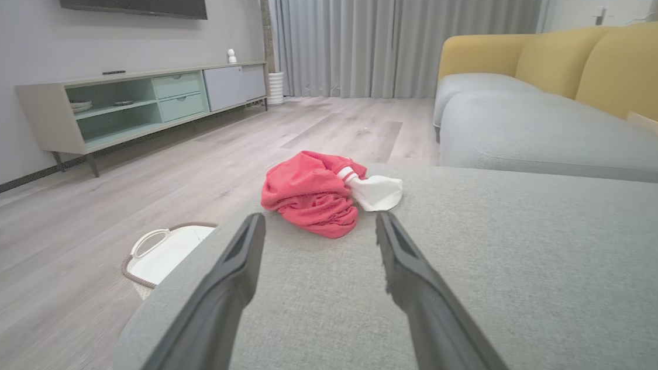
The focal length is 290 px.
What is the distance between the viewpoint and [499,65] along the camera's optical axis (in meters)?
2.558

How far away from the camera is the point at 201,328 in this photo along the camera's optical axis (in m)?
0.060

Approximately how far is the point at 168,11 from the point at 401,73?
2.662 metres

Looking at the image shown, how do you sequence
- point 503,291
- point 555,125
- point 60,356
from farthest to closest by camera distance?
point 555,125 > point 60,356 > point 503,291

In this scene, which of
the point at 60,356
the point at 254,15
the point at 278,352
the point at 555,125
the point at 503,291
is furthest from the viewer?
the point at 254,15

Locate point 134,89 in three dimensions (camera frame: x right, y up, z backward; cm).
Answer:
(-127.6, 63.4, -182.6)

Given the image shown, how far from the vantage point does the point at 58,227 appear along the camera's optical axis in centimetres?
105.9

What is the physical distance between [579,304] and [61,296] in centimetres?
110.6

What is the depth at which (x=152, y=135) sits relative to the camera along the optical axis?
231.2 cm

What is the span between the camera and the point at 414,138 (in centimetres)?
206.6

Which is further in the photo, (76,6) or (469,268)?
(76,6)

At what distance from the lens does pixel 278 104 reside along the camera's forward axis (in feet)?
11.711

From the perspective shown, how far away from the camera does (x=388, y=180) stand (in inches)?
14.84

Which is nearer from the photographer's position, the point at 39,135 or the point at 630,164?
the point at 630,164

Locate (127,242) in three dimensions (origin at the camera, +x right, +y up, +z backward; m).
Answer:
(-0.719, -0.204, -0.971)

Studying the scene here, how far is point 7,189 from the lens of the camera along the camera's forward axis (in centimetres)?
138.5

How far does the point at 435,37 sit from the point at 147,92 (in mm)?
3141

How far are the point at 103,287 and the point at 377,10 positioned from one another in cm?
383.8

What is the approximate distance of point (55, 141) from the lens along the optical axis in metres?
1.461

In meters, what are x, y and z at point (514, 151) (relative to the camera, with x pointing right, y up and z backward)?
(0.445, 0.080, -0.694)

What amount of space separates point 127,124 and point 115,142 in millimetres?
399

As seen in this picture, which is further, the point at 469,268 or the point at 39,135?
the point at 39,135

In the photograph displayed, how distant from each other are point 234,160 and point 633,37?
191.7cm
